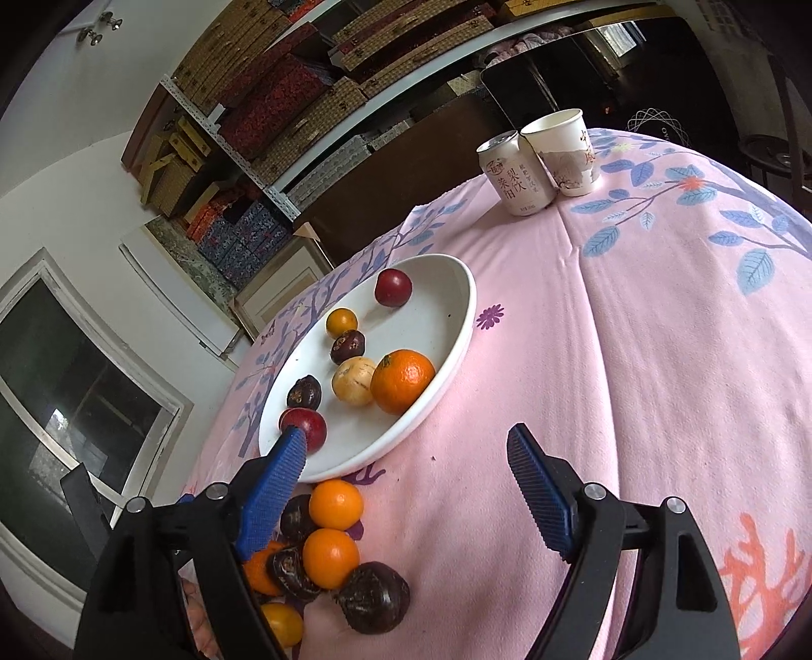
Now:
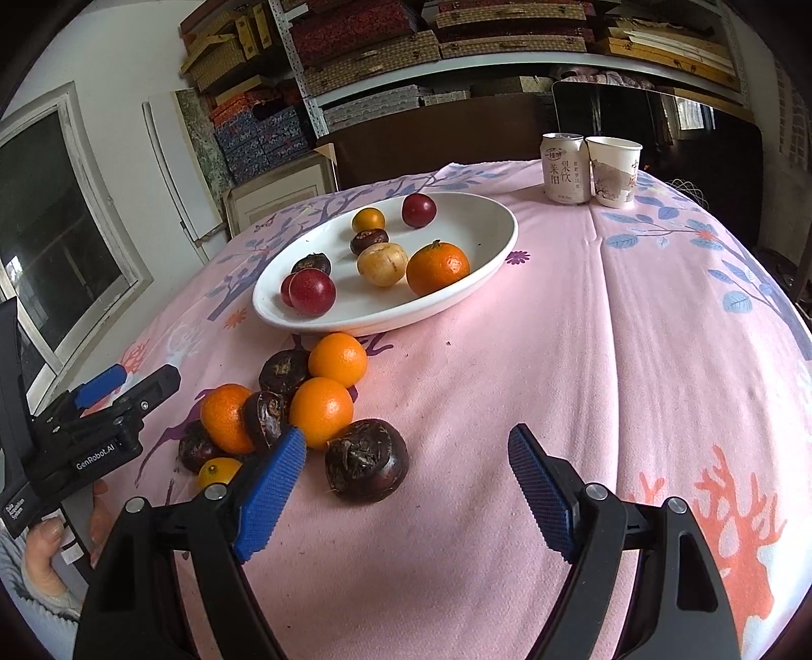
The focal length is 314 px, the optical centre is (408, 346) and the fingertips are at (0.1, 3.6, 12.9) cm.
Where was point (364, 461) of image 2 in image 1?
[362, 609]
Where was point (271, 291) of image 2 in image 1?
[274, 428]
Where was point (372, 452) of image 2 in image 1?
[367, 600]
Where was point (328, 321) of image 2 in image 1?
[322, 461]
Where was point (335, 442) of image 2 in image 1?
[339, 593]
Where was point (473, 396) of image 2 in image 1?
[461, 518]
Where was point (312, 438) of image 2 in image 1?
[327, 582]
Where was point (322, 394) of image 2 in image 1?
[325, 543]
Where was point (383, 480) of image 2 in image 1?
[383, 620]
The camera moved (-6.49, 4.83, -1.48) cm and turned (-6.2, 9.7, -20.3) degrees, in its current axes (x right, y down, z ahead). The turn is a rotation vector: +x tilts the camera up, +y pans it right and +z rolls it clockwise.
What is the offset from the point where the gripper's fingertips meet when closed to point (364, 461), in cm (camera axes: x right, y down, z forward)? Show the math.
Match in image 1: (362, 609)
Lens distortion: too large to triangulate
Depth ≈ 13.3 cm
Right of the camera ≈ -1.9 cm
Down from the camera ≈ 5.1 cm
Offset = (right, down, depth) − fingertips = (-1.9, 5.1, 13.3) − (0.1, 3.6, 12.9) = (-2.0, 1.5, 0.4) cm
Between the fingers? maybe
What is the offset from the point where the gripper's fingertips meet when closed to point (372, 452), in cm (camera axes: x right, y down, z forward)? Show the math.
Match in image 1: (367, 600)
Lens distortion: too large to triangulate
Depth ≈ 13.7 cm
Right of the camera ≈ -1.6 cm
Down from the camera ≈ 4.8 cm
Offset = (right, down, depth) − fingertips = (-1.6, 4.8, 13.7) − (0.1, 3.6, 12.9) = (-1.7, 1.2, 0.8) cm
Between the fingers? maybe
